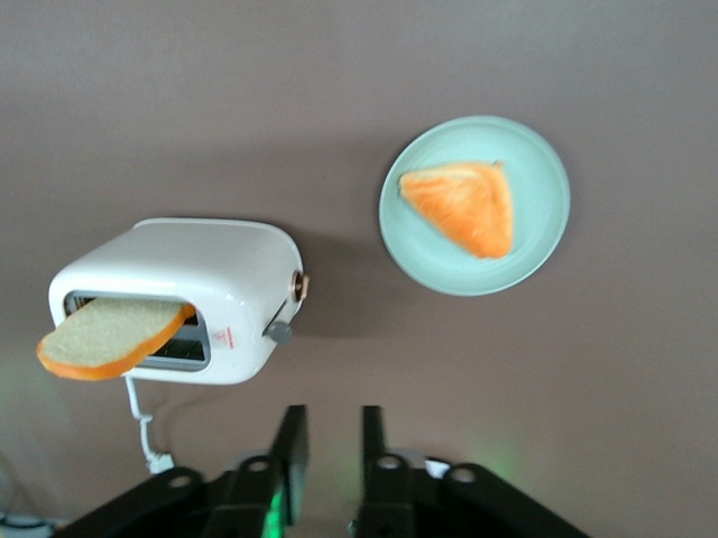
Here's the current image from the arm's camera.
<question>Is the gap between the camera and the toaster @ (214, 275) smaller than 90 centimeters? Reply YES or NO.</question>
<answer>YES</answer>
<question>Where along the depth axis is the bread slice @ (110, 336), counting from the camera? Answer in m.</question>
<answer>0.386</answer>
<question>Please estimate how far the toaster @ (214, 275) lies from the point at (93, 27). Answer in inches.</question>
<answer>12.4</answer>
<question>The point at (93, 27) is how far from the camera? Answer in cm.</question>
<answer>46.6</answer>
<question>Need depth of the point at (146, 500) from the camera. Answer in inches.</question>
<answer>3.6</answer>
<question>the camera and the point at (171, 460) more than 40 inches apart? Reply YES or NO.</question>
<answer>NO</answer>
